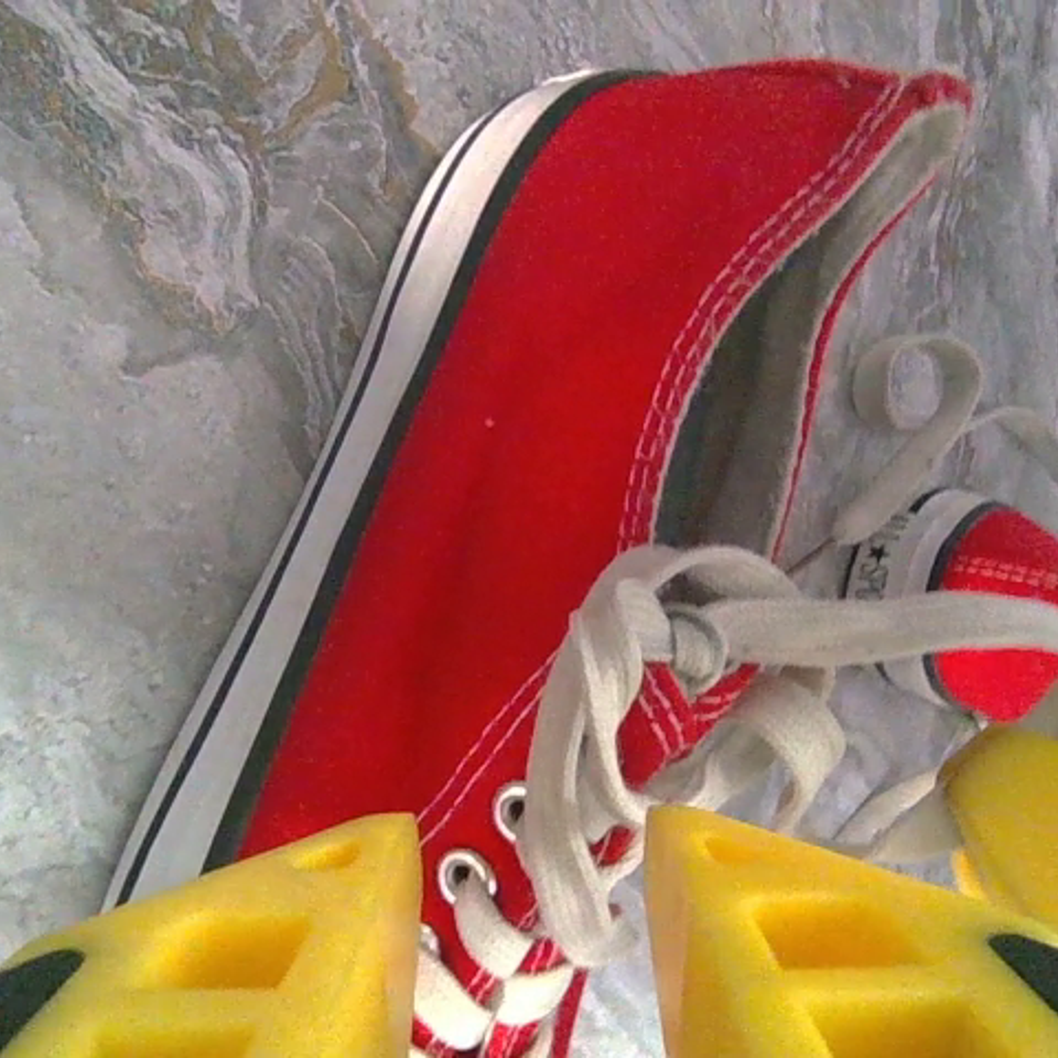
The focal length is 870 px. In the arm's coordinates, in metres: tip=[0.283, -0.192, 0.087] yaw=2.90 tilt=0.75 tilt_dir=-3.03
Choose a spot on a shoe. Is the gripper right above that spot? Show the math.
Shoe: pixel (631, 252)
Going straight down, the gripper lands at: (317, 717)
Gap right in the image ≈ 0.040 m
Gap up in the image ≈ 0.068 m
Image right, in the arm's axes = (cos(yaw), sin(yaw)) = (cos(2.90), sin(2.90)) = (-0.971, 0.239)
Image up, in the arm's axes = (-sin(yaw), cos(yaw)) = (-0.239, -0.971)
Move = gap right × image right + gap up × image up = 0.040 × (-0.971, 0.239) + 0.068 × (-0.239, -0.971) = (-0.055, -0.056) m
New position = tip + move = (0.283, -0.192) + (-0.055, -0.056) = (0.228, -0.248) m
Distance to move = √((-0.055)² + (-0.056)²) = 0.078 m
Lined up (within 0.02 m)? 0.078 ≥ 0.02, so no
